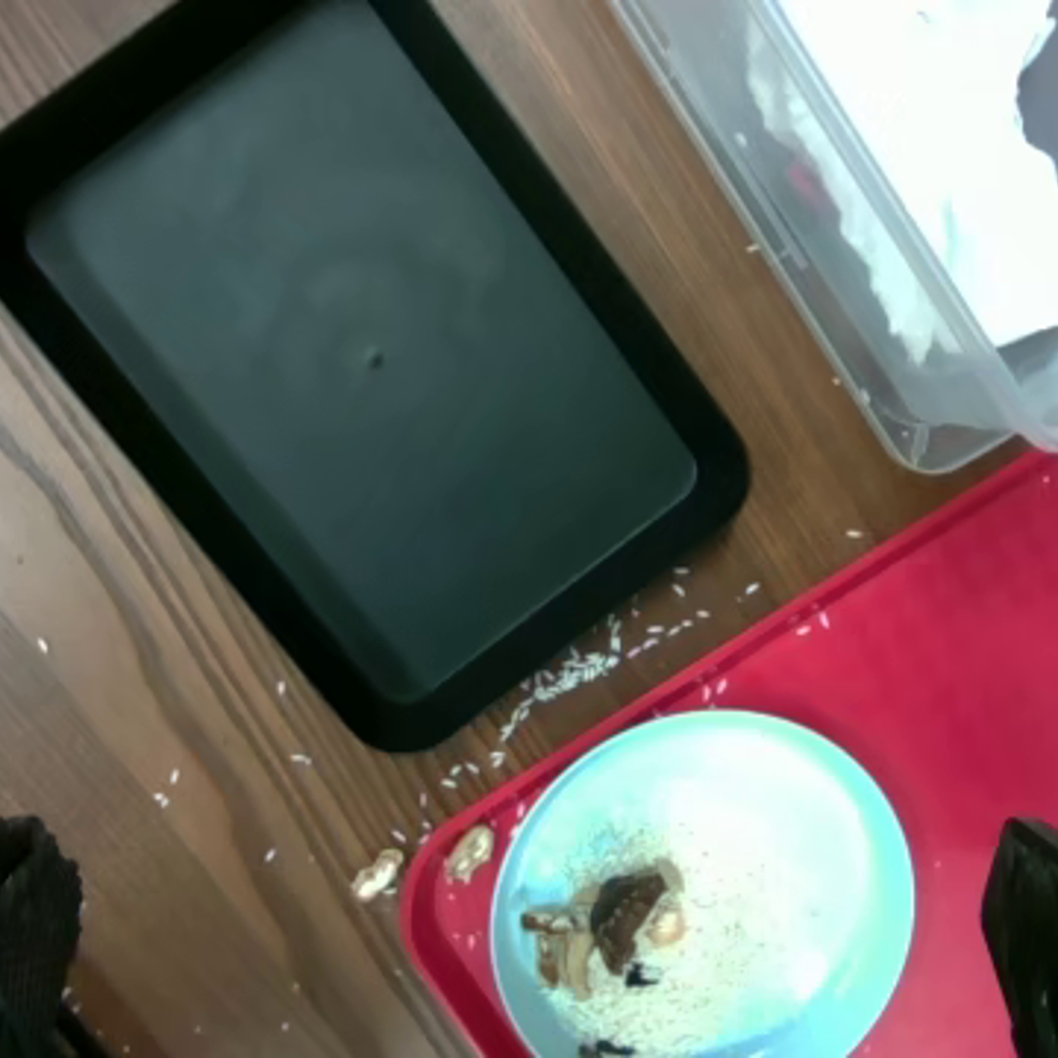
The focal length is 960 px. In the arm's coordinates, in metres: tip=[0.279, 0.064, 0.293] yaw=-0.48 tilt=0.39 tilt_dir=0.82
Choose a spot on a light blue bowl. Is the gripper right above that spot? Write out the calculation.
Light blue bowl: pixel (727, 753)
Going straight down, the gripper lands at: (449, 552)
Offset right in the image ≈ 0.121 m
Offset up in the image ≈ -0.089 m
Image right, in the arm's axes = (cos(yaw), sin(yaw)) = (cos(-0.48), sin(-0.48)) = (0.887, -0.462)
Image up, in the arm's axes = (-sin(yaw), cos(yaw)) = (0.462, 0.887)
Move = offset right × image right + offset up × image up = 0.121 × (0.887, -0.462) + (-0.089) × (0.462, 0.887) = (0.066, -0.135) m
Goal = tip + move = (0.279, 0.064) + (0.066, -0.135) = (0.345, -0.071) m
Length of the move = √(0.066² + (-0.135)²) = 0.150 m
Lined up (within 0.02 m)? 0.150 ≥ 0.02, so no
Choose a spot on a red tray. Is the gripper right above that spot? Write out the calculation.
Red tray: pixel (1053, 671)
Going straight down, the gripper lands at: (449, 552)
Offset right in the image ≈ 0.275 m
Offset up in the image ≈ -0.055 m
Image right, in the arm's axes = (cos(yaw), sin(yaw)) = (cos(-0.48), sin(-0.48)) = (0.887, -0.462)
Image up, in the arm's axes = (-sin(yaw), cos(yaw)) = (0.462, 0.887)
Move = offset right × image right + offset up × image up = 0.275 × (0.887, -0.462) + (-0.055) × (0.462, 0.887) = (0.219, -0.176) m
Goal = tip + move = (0.279, 0.064) + (0.219, -0.176) = (0.498, -0.112) m
Length of the move = √(0.219² + (-0.176)²) = 0.281 m
Lined up (within 0.02 m)? 0.281 ≥ 0.02, so no
